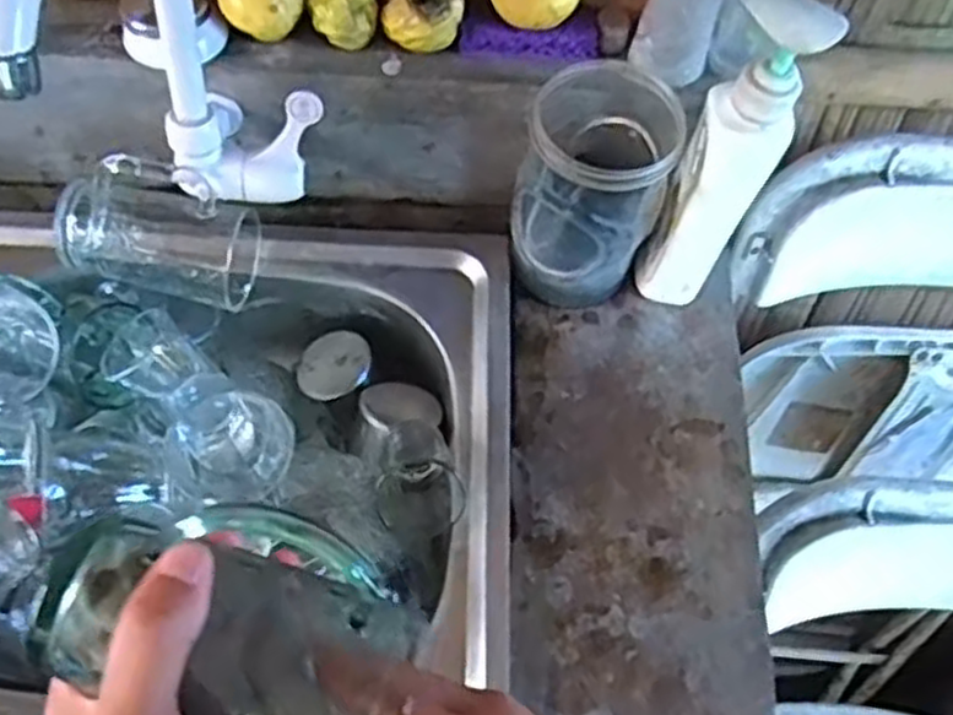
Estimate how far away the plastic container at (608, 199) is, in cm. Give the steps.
Edges: (632, 66), (543, 301)
True size ≈ 17.7 cm
Size in the image = √((632 - 543)² + (301 - 66)²) = 251 px
Focal length ≈ 920 px
Depth = focal length × true size / size in the image = 920 × 17.7 / 251 = 64.9 cm
